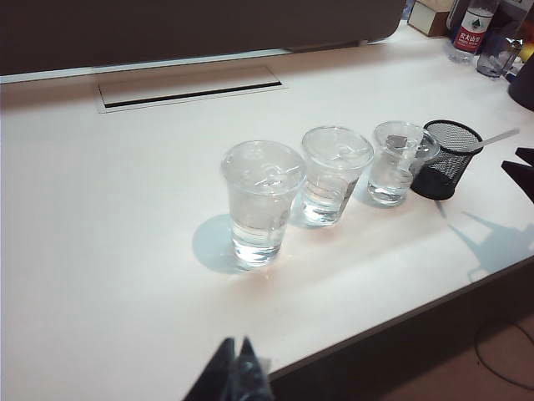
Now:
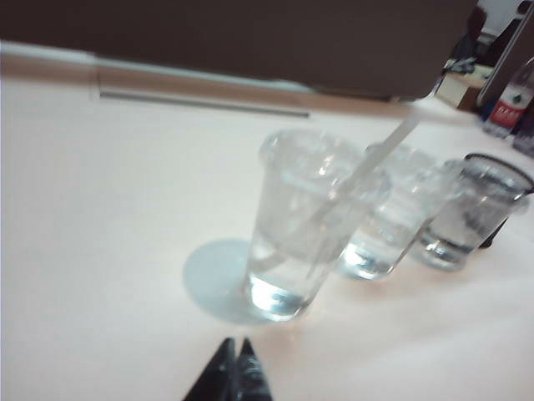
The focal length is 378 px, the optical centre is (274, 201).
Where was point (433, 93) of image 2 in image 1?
[405, 23]
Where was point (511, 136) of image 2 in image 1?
[476, 57]
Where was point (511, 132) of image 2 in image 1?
[475, 53]
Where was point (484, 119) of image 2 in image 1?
[451, 45]
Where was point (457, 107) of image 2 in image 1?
[428, 35]
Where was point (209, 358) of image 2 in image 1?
[215, 297]
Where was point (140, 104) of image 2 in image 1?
[137, 109]
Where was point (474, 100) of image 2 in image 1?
[444, 24]
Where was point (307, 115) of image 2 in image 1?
[280, 83]
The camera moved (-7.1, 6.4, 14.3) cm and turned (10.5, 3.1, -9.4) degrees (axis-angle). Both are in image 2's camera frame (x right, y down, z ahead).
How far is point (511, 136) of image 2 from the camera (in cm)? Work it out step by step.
In image 1: (476, 57)
Lens distortion: small
With the camera's turn undone = (476, 57) rotated by (-10.5, -3.1, 9.4) degrees = (456, 165)
Disparity in x = 456 - 511 = -55 px
Pixels from centre = 456 - 274 = 182 px
Depth = (focal length * move right - pixels from centre * move ahead) / disparity = (378 * (-7.1) - 182 * 14.3) / (-55) = (-2683.8 - 2602.6) / (-55) = -5286.4 / (-55) = 96.1 cm
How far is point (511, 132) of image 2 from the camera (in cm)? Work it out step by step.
In image 1: (475, 53)
Lens distortion: small
With the camera's turn undone = (475, 53) rotated by (-10.5, -3.1, 9.4) degrees = (456, 161)
Disparity in x = 456 - 511 = -55 px
Pixels from centre = 456 - 274 = 182 px
Depth = (focal length * move right - pixels from centre * move ahead) / disparity = (378 * (-7.1) - 182 * 14.3) / (-55) = (-2683.8 - 2602.6) / (-55) = -5286.4 / (-55) = 96.1 cm
